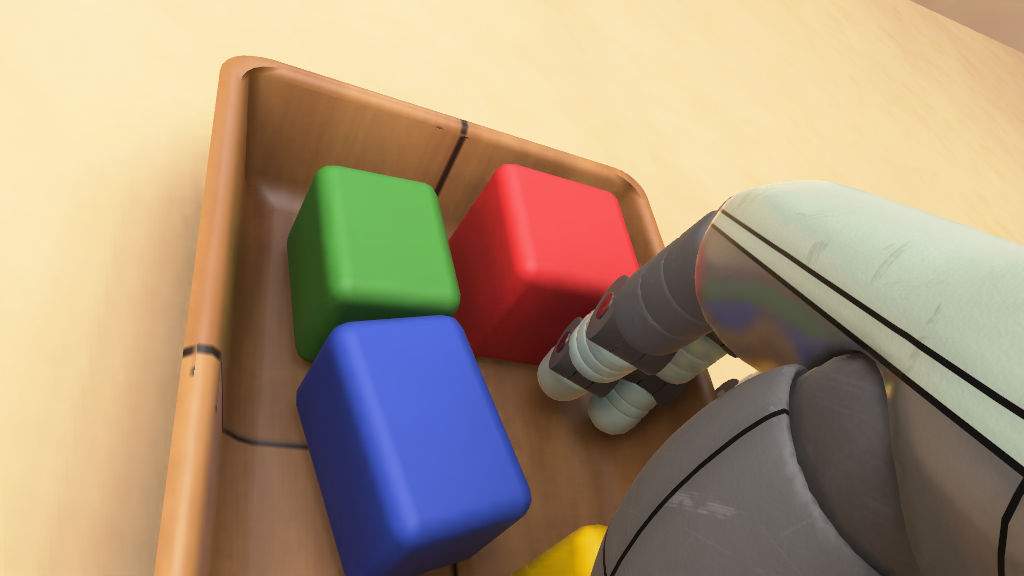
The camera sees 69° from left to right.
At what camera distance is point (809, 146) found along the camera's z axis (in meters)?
0.58

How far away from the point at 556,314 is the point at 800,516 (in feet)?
0.51

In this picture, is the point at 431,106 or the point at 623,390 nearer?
the point at 623,390

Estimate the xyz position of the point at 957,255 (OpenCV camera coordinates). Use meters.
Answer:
(0.052, -0.004, 0.088)

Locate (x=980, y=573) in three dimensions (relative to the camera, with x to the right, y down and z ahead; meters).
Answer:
(0.042, 0.026, 0.067)

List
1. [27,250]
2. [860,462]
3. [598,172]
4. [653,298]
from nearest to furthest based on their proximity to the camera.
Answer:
[860,462], [653,298], [27,250], [598,172]

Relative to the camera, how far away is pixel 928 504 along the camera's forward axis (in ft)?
0.24

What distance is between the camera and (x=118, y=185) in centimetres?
23.6

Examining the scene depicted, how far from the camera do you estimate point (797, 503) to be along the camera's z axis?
0.276ft

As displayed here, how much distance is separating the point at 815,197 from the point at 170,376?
172 mm

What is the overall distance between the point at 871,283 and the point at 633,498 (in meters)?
0.04

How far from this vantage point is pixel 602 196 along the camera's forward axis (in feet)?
0.85

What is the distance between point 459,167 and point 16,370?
5.78 inches

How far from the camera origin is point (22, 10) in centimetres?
25.7

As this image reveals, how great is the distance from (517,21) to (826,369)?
39.2 centimetres

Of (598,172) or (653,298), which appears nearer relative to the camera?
(653,298)

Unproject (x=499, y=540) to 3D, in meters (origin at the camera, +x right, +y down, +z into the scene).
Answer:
(-0.004, 0.074, 0.219)

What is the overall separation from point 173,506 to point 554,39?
380 millimetres

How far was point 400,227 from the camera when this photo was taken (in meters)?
0.22

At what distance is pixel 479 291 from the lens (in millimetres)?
241

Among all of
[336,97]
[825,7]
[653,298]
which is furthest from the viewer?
[825,7]

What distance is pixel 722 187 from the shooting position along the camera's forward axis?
1.497 ft

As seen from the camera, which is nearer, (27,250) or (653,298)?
(653,298)
